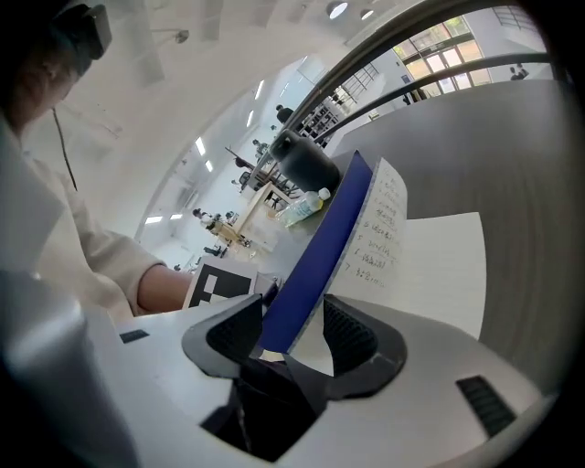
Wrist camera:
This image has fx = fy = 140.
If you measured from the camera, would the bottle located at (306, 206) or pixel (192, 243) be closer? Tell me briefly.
Closer: the bottle located at (306, 206)
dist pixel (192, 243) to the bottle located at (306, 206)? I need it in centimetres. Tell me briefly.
About 645.1 cm.
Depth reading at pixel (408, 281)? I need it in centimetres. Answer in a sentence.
Its depth is about 14.0 cm.
